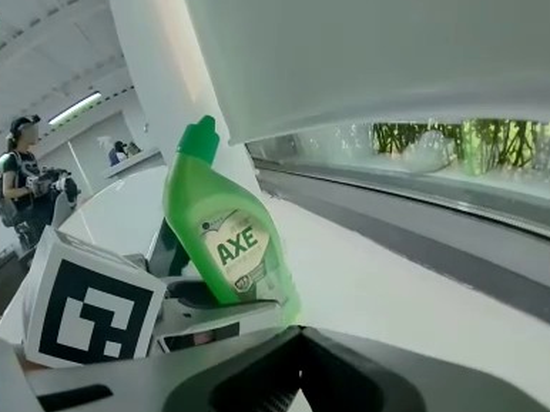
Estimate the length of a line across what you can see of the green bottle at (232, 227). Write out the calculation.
Real size ≈ 7.7 cm
Edge pixels: (189, 253), (265, 209)
Size in pixels = √((265 - 189)² + (253 - 209)²) = 88 px
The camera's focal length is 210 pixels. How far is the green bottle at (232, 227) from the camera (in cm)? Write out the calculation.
Depth = focal length · real size / size in pixels = 210 · 7.7 / 88 = 18.4 cm
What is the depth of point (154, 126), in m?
0.42
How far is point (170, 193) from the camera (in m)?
0.15
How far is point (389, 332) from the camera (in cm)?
20.2
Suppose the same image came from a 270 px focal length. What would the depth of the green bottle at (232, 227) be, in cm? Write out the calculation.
Depth = focal length · real size / size in pixels = 270 · 7.7 / 88 = 23.6 cm
